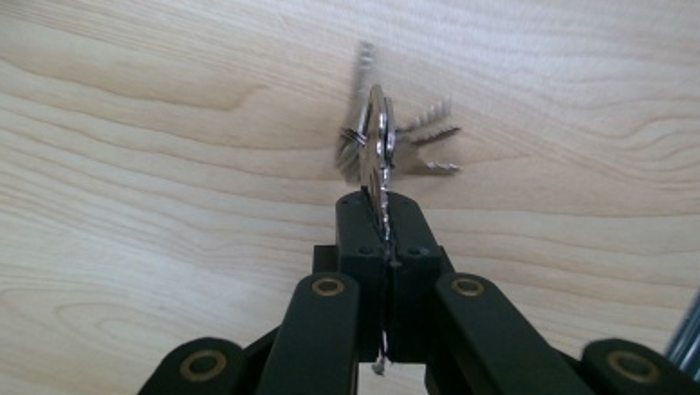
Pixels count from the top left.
[request] What depth would a depth sensor at the camera report for pixel <370, 78> (mm)? Leave out the unit.
[reply] 154
[request] depth from camera for the pale wooden worktop located at <141, 168>
Measure in mm. Leave out the unit.
[reply] 167
[request] Range to pixel <637, 264> (mm)? Leave out the unit.
[reply] 166
[request] Compute the depth of pixel <482, 143> in camera coordinates. Measure in mm. Leave out the unit.
[reply] 158
[request] Give me the range from the camera to pixel <202, 36>. Measure in mm. Leave out the unit.
[reply] 153
